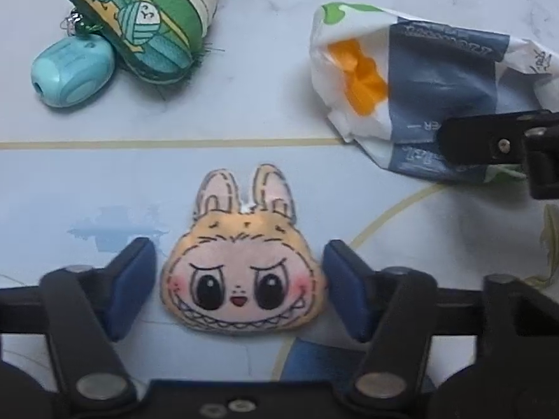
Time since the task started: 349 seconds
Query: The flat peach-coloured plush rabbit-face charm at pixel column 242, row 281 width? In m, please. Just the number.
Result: 0.044
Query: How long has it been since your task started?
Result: It has been 349 seconds since the task started.
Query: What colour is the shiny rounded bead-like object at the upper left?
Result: It is turquoise.
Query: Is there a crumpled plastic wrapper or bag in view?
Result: Yes, a crumpled plastic wrapper is in view.
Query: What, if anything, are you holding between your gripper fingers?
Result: I don't appear to be holding anything; my fingers are open on either side of a flat cartoon face with rabbit ears.
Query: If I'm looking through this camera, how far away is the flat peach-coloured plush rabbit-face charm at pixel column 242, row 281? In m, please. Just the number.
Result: 0.134
